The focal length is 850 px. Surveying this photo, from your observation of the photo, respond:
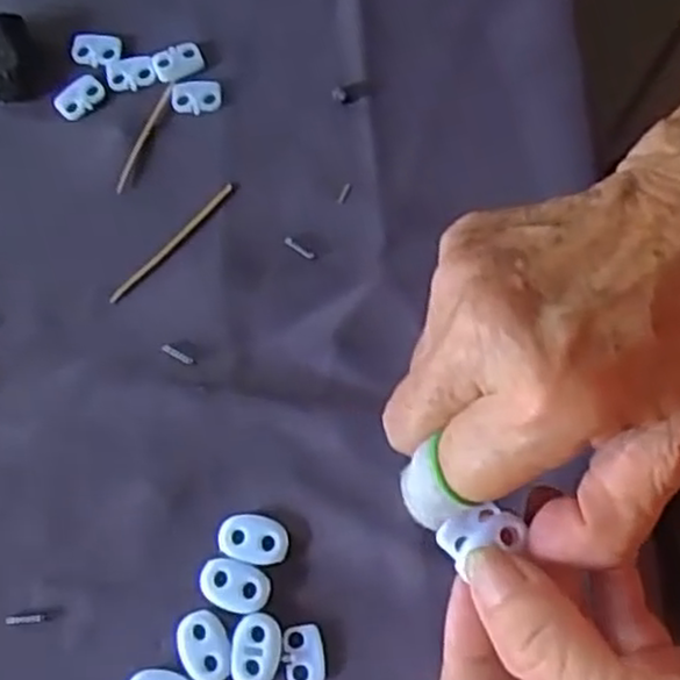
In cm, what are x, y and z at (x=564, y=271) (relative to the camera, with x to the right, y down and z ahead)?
(5.4, -1.6, 20.2)

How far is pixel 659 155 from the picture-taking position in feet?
0.73

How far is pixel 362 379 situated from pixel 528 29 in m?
0.15

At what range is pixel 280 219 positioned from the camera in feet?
1.01

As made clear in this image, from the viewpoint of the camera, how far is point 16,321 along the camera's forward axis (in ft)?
1.00

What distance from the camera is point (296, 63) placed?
12.69 inches

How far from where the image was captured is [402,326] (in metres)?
0.29

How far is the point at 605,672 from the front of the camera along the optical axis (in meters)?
0.19

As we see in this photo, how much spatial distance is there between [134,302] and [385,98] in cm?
12.1

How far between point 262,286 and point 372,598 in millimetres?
113

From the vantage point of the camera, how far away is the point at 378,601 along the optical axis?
0.885 ft

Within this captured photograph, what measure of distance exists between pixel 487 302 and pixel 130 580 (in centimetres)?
15.9

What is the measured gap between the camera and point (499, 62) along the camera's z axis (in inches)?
12.83

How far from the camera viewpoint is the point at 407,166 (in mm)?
317

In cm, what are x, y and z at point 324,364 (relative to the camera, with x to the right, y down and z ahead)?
(-0.5, 0.8, 29.1)

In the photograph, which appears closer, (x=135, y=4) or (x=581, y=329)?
(x=581, y=329)

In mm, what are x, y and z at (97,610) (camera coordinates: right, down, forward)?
(-79, 89, 278)

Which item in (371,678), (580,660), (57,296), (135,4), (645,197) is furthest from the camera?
(135,4)

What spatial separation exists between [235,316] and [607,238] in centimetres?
13.9

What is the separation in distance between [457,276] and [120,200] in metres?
0.15

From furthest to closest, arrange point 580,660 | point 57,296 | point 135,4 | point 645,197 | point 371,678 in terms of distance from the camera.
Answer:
point 135,4 → point 57,296 → point 371,678 → point 645,197 → point 580,660

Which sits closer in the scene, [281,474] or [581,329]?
[581,329]

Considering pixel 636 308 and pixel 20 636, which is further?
pixel 20 636
